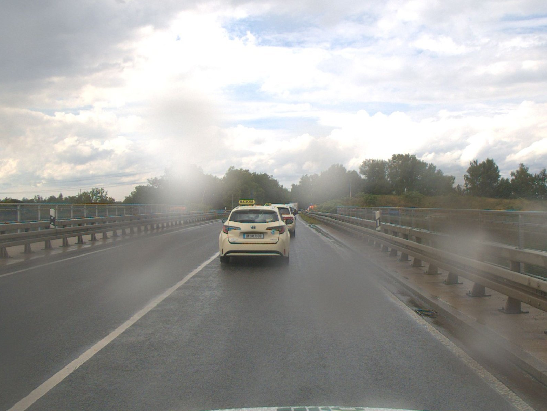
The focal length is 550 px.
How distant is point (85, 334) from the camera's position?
6.42 meters

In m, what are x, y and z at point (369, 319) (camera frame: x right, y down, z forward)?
(1.30, 1.46, 7.43)

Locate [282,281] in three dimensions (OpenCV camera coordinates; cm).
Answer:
(18, 144, 1096)

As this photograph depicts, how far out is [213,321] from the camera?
7255mm

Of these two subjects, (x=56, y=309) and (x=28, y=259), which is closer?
(x=56, y=309)

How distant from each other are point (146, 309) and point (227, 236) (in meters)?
5.22

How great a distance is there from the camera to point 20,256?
48.9 ft

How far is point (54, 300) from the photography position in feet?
28.6

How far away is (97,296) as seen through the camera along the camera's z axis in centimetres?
919

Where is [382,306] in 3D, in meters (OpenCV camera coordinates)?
(1.67, 1.46, 8.39)

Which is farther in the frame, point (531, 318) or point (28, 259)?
point (28, 259)

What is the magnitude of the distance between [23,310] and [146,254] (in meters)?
8.68

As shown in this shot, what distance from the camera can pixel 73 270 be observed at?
41.2 ft

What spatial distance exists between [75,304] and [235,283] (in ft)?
10.5

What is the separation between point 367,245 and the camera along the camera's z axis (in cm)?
1887

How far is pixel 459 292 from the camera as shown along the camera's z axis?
8.99 m

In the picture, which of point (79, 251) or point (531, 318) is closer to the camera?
point (531, 318)

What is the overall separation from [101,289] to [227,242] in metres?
3.84

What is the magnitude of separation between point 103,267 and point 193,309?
19.4 feet

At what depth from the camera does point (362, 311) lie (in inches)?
311

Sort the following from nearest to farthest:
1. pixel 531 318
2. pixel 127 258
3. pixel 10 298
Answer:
pixel 531 318 → pixel 10 298 → pixel 127 258

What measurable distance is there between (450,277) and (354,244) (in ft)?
33.2

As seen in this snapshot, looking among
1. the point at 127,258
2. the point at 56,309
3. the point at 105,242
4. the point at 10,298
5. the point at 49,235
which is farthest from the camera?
the point at 105,242
